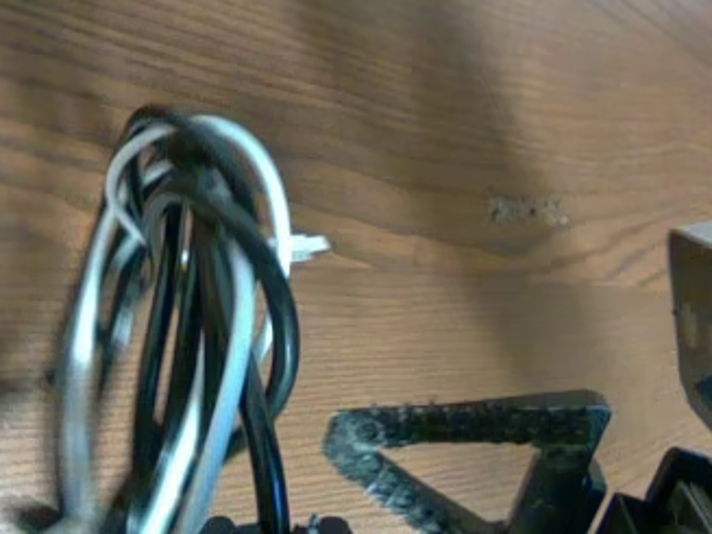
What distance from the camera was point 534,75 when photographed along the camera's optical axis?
48.1cm

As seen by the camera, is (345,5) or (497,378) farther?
(497,378)

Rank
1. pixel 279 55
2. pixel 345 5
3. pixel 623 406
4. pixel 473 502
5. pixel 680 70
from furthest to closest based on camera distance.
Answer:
pixel 680 70 → pixel 623 406 → pixel 473 502 → pixel 345 5 → pixel 279 55

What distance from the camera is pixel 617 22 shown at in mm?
544

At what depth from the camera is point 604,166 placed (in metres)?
0.539

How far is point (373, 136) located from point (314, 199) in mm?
53

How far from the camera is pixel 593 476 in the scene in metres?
0.206

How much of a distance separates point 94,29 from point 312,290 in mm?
158

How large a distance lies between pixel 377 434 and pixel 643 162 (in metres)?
0.444

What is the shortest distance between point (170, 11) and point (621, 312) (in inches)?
15.91

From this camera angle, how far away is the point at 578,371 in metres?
0.522

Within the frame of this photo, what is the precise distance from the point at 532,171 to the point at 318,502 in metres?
0.256

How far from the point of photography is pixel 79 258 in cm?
28.0

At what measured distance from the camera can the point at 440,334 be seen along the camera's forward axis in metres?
0.425

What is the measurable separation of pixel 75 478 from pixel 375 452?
144mm

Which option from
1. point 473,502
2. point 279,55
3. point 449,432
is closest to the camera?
point 449,432

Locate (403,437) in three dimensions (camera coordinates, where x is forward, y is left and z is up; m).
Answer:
(0.205, -0.013, -0.049)

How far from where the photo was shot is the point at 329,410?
0.369 metres

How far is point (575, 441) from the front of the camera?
7.92 inches

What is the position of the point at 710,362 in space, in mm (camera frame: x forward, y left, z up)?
(142, -67, -19)

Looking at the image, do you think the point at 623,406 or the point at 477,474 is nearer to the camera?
the point at 477,474

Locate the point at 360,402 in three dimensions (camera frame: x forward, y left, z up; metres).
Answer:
(0.383, -0.002, -0.073)

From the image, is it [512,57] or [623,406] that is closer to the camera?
[512,57]
